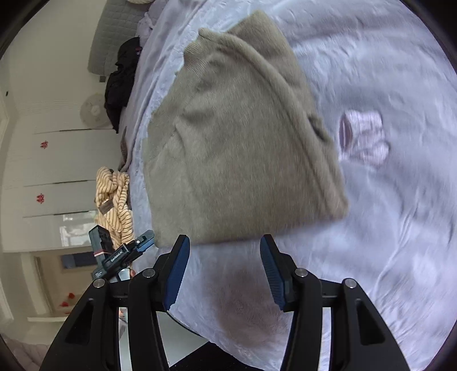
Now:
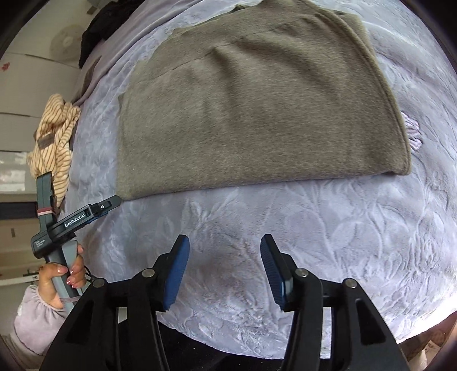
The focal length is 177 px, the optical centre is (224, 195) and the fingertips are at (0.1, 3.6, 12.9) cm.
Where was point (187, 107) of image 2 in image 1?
[175, 181]
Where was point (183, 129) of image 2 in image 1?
[176, 199]
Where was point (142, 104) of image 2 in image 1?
[154, 178]
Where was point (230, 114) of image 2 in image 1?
[192, 187]
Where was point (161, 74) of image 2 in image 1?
[158, 153]
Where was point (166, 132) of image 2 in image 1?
[170, 200]
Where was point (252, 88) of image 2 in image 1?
[196, 163]
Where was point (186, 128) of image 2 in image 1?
[177, 198]
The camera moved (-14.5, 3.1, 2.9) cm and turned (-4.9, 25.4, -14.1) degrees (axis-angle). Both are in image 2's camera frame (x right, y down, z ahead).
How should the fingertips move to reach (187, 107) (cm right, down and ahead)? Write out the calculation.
Match in image 1: (175, 181)
Lens distortion: large, but it mostly cancels out here
With the camera's turn undone = (175, 181) rotated by (4.9, -25.4, 14.1) degrees = (79, 133)
Shift in x = 79 - 187 = -108 px
Pixels from centre = 79 - 224 = -145 px
Depth = (focal length * move right - pixels from centre * move ahead) / shift = (177 * (-14.5) - (-145) * 2.9) / (-108) = (-2566.5 - (-420.5)) / (-108) = -2146 / (-108) = 19.9 cm
Right of the camera ≈ -4.6 cm
Down from the camera ≈ -11.1 cm
From the fingertips = (right, down, depth) - fingertips = (-4.6, -11.1, 19.9) - (0.1, 3.6, 12.9) = (-4.7, -14.7, 7.0) cm
Between the fingers? no
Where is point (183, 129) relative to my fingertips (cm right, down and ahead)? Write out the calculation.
Match in image 1: (176, 199)
Lens distortion: small
With the camera's turn undone = (176, 199) rotated by (4.9, -25.4, 14.1) degrees = (76, 156)
Shift in x = 76 - 183 = -107 px
Pixels from centre = 76 - 224 = -148 px
Depth = (focal length * move right - pixels from centre * move ahead) / shift = (177 * (-14.5) - (-148) * 2.9) / (-107) = (-2566.5 - (-429.2)) / (-107) = -2137.3 / (-107) = 20.0 cm
Right of the camera ≈ -5.0 cm
Down from the camera ≈ -8.0 cm
From the fingertips = (right, down, depth) - fingertips = (-5.0, -8.0, 20.0) - (0.1, 3.6, 12.9) = (-5.1, -11.6, 7.1) cm
Between the fingers? no
